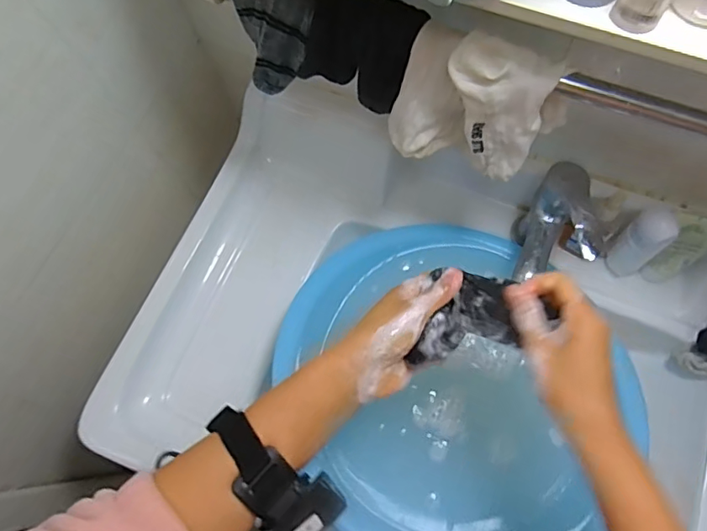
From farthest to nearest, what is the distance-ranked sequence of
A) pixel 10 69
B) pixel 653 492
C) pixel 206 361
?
pixel 206 361
pixel 10 69
pixel 653 492

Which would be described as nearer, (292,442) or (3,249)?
(292,442)

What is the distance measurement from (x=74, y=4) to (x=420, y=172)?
0.411 m

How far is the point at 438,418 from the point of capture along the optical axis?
23.14 inches

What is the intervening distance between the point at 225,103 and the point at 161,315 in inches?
12.42

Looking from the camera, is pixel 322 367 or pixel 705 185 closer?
pixel 322 367

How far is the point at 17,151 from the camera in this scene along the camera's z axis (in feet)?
1.617

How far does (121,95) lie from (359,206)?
1.012ft

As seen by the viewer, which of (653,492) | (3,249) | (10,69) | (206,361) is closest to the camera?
(653,492)

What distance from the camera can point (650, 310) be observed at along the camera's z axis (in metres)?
0.631

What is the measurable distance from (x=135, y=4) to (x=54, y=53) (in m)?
0.114

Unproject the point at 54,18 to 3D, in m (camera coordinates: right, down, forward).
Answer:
(-0.272, -0.226, 0.463)

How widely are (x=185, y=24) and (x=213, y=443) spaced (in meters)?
0.494

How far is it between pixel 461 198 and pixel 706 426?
1.234 feet

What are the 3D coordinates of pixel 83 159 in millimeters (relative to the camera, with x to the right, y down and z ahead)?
(-298, -120, 580)

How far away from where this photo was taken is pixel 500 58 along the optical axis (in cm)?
35.4

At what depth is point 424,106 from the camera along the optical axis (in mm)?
416

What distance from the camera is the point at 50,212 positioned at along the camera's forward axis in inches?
22.35

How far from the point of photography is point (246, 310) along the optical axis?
26.07 inches

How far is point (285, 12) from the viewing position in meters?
0.393

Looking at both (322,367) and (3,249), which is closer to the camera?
(322,367)

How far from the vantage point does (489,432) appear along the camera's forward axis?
0.586m

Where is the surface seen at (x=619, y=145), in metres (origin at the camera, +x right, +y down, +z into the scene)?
(0.309, -0.141, 0.572)
